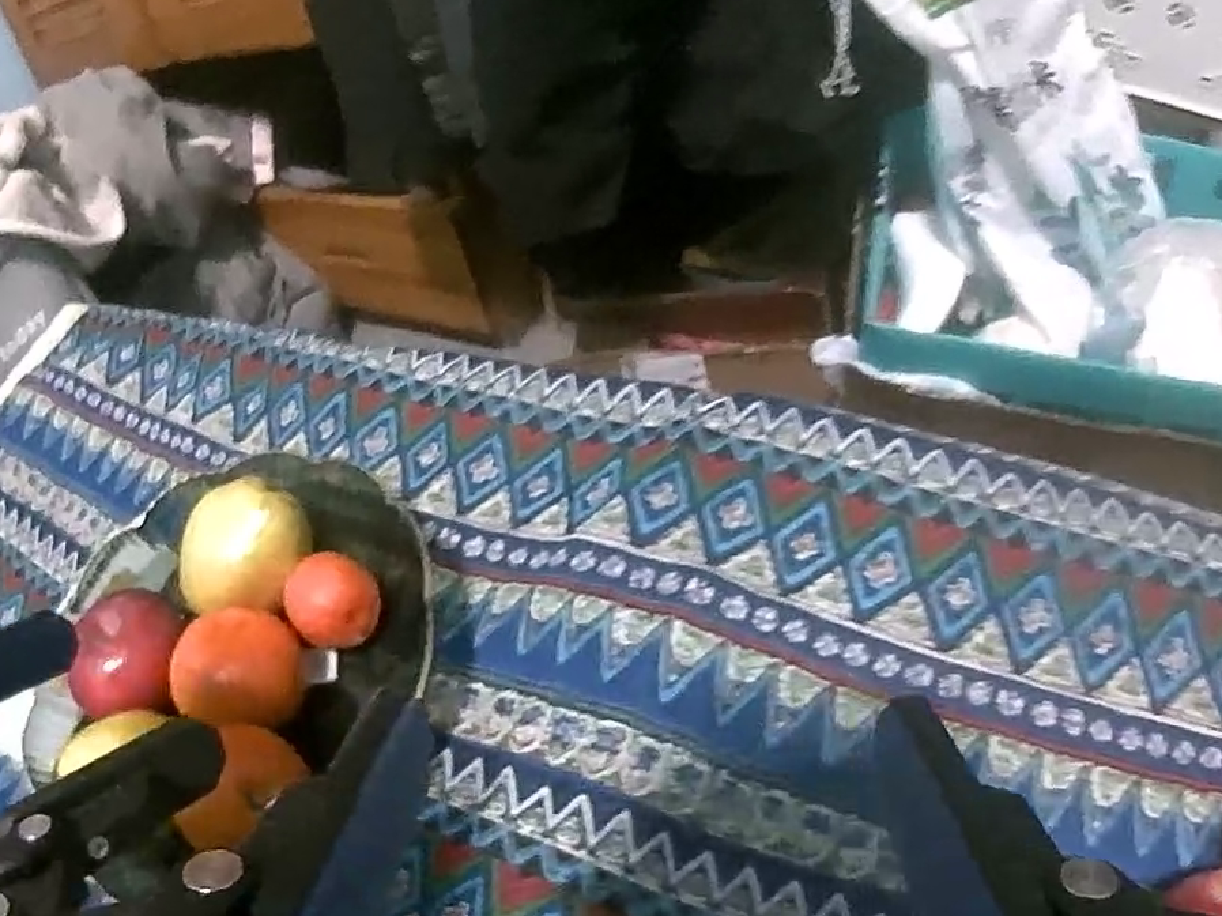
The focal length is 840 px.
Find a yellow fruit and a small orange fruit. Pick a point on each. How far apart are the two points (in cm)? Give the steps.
Yellow fruit: at (248, 530), depth: about 36.8 cm
Small orange fruit: at (331, 596), depth: about 36.2 cm
Gap in the image plane: about 5.4 cm
Depth gap = 36.8 - 36.2 = 0.6 cm
Straight-line distance = sqrt(gap in the image plane^2 + depth gap^2) = sqrt(5.4^2 + 0.6^2) = 5.4 cm
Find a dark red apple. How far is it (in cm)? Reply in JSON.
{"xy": [127, 634], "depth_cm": 34.6}
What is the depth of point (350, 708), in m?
0.37
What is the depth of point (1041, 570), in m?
0.34
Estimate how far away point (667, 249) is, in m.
0.89
